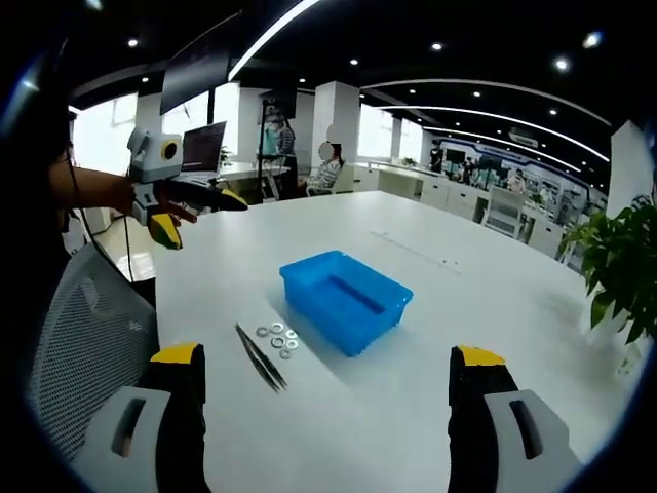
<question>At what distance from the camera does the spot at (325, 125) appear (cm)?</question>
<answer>around 388 centimeters</answer>
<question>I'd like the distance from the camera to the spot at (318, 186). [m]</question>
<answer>around 2.19 meters</answer>
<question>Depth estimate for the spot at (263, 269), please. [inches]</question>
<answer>around 16 inches</answer>
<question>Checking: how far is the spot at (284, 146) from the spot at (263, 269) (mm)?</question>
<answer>around 1883 millimeters</answer>
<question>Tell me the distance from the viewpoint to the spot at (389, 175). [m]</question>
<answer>around 3.15 meters</answer>
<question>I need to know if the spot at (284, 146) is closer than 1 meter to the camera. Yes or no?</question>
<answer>no</answer>
